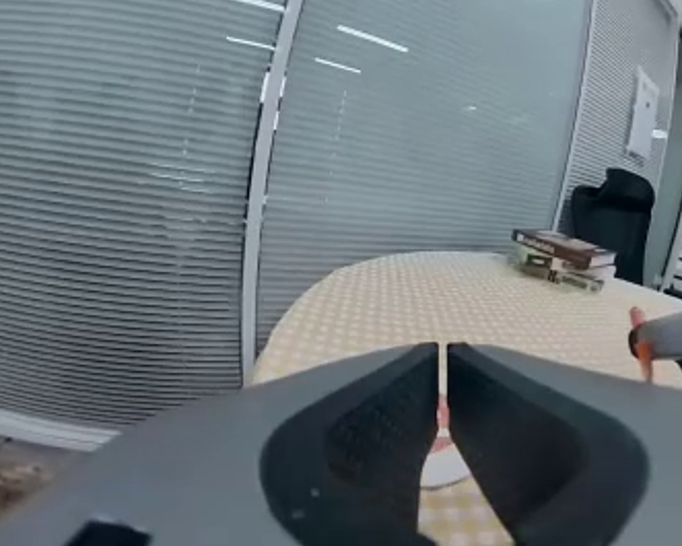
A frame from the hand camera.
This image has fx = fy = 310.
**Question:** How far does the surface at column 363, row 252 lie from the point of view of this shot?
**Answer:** Approximately 87.6 centimetres.

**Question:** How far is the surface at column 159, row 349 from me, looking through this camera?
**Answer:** Estimated at 83.8 centimetres.

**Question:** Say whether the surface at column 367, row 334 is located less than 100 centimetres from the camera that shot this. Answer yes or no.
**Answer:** Yes

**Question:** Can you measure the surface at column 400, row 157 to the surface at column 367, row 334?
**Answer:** Around 55.0 centimetres, point to point.

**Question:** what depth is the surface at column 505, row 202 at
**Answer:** The camera is 95.0 centimetres from the surface at column 505, row 202.

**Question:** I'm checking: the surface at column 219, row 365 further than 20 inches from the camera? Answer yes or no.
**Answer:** Yes

